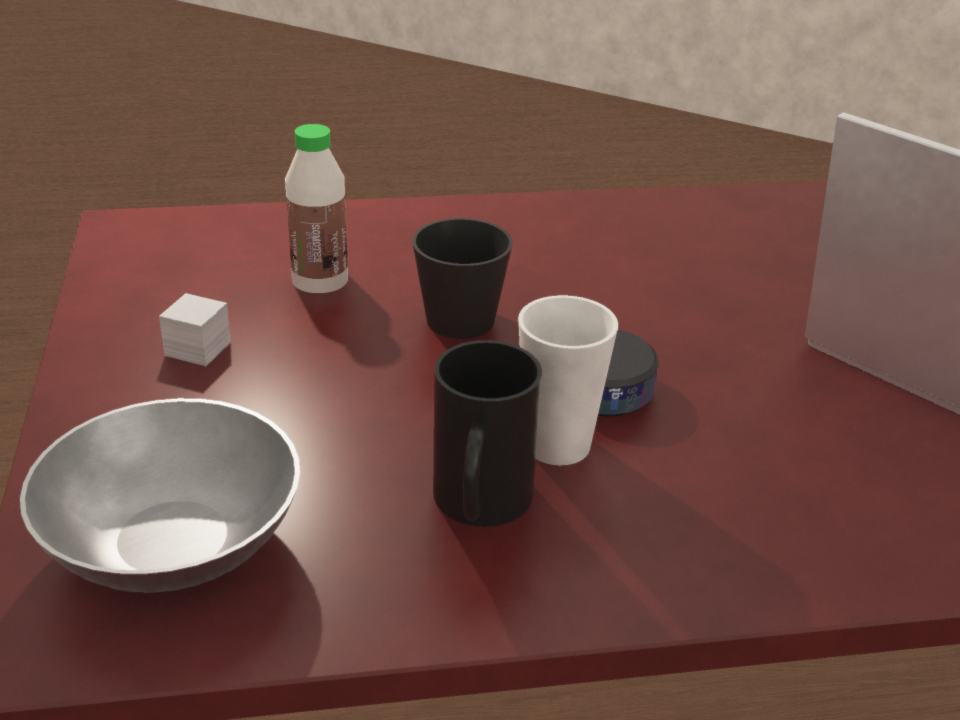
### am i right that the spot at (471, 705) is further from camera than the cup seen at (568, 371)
Yes

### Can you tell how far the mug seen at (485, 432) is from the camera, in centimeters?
76.9 cm

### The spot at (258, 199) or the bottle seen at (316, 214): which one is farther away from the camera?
The spot at (258, 199)

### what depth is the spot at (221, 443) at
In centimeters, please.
83.5 cm

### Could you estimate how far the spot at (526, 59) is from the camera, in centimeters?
372.5 cm

